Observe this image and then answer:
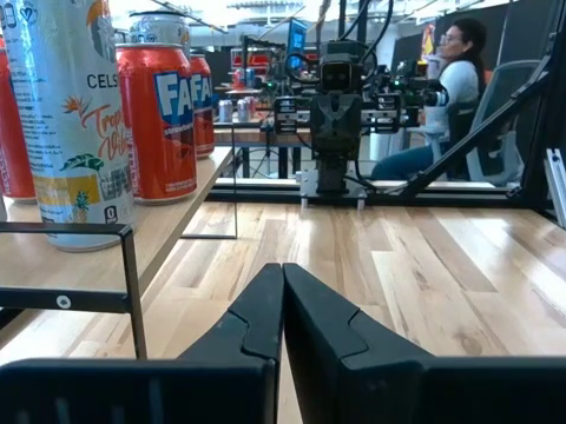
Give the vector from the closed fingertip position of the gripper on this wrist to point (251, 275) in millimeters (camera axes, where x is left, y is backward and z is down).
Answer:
(42, -388, 62)

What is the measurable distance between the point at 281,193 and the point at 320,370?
28.03 inches

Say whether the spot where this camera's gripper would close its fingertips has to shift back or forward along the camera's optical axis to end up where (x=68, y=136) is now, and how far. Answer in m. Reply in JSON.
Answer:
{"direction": "forward", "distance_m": 0.085}

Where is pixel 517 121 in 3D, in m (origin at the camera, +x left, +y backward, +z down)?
(-0.424, -0.732, -0.164)

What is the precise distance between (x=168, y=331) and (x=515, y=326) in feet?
1.17

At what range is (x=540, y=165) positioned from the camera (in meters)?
0.71

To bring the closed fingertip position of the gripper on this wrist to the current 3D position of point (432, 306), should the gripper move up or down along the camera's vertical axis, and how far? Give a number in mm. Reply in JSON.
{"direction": "down", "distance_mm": 85}

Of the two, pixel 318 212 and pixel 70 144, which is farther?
pixel 318 212

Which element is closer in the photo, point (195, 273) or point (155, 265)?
point (155, 265)

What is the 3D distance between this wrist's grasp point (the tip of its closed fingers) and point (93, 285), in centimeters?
12.4

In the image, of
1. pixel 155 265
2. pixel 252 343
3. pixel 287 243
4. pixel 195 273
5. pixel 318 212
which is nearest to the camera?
pixel 252 343

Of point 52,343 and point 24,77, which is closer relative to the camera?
point 24,77

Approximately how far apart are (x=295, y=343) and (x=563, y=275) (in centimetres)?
55.3

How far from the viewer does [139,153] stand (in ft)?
0.93

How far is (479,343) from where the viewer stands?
38.1cm

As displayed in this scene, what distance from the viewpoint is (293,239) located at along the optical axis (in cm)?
60.7

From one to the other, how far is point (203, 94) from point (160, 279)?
0.783 ft

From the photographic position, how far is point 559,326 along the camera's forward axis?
1.341 ft

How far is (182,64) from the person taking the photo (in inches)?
11.20

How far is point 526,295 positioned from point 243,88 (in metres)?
2.33

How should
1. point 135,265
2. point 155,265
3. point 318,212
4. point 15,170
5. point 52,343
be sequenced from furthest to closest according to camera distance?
point 318,212 > point 52,343 > point 15,170 > point 155,265 > point 135,265

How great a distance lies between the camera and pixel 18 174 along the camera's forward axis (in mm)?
292

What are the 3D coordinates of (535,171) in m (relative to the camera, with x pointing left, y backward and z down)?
(-0.449, -0.719, -0.072)

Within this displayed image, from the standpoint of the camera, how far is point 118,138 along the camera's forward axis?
0.22m

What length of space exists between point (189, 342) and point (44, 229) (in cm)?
23.1

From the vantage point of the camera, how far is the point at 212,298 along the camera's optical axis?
444 mm

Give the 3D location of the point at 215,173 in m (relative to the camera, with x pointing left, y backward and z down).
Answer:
(0.075, -0.415, -0.042)
